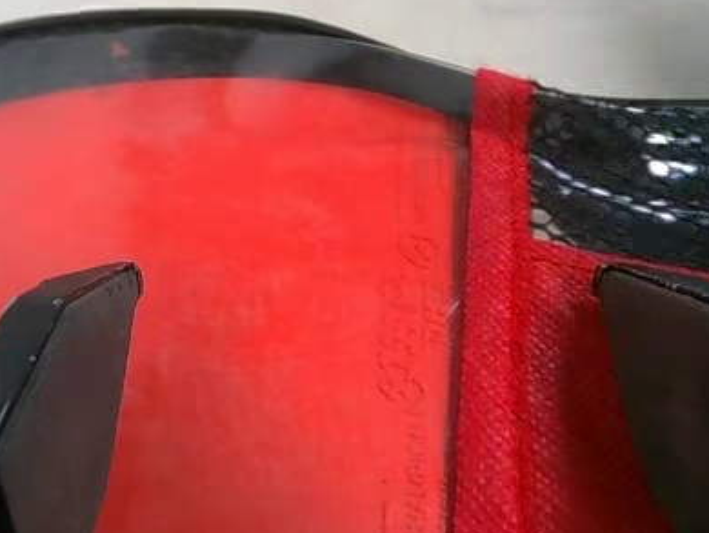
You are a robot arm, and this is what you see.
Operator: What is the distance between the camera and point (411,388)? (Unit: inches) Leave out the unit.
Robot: 4.2
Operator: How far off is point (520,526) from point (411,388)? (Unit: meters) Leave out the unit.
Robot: 0.024
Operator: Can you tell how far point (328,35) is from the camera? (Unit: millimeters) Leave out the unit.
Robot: 164
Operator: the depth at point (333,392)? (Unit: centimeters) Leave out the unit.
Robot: 11.1
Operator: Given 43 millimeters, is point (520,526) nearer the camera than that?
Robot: No.
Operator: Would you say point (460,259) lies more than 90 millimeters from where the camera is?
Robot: Yes.
